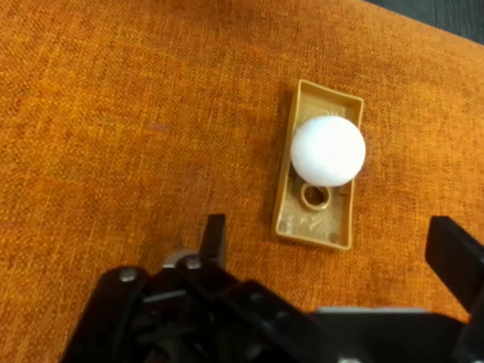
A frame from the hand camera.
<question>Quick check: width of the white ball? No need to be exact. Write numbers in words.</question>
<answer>Thirty-seven millimetres.</answer>
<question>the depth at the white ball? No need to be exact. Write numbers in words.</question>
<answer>One hundred seventy-eight millimetres.</answer>
